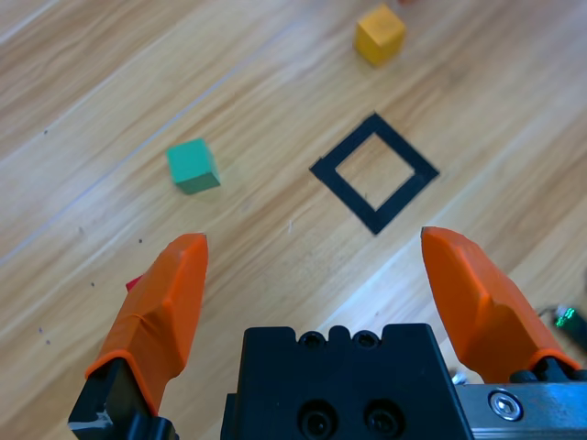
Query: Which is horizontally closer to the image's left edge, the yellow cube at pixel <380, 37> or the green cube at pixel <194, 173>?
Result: The green cube.
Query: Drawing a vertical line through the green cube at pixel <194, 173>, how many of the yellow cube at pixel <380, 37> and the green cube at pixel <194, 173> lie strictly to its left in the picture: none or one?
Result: None.
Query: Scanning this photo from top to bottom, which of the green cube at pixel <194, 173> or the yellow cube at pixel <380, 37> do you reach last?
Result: The green cube.
